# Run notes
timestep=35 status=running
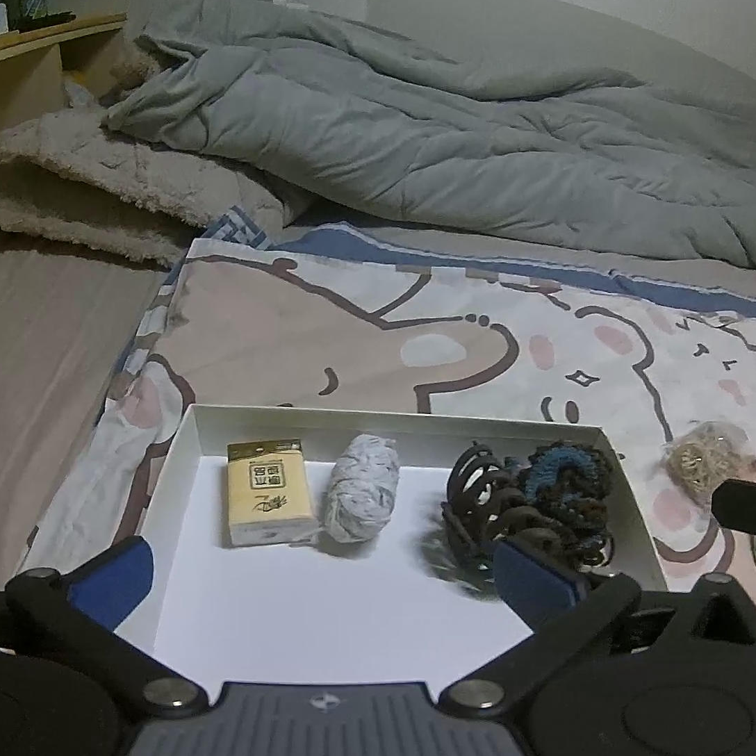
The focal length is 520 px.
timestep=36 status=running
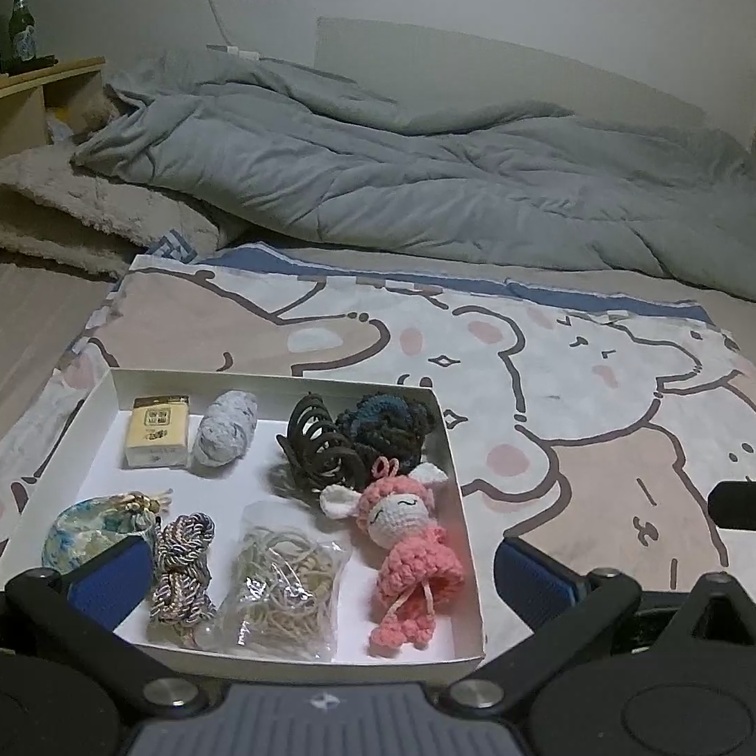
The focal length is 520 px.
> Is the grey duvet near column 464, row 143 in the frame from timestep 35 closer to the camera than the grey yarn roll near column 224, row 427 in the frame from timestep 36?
no
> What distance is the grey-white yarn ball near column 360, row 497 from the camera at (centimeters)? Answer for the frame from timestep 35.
~31.3 centimetres
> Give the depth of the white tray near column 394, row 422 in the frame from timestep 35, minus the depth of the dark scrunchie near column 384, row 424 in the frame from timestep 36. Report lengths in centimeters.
-6.8 centimetres
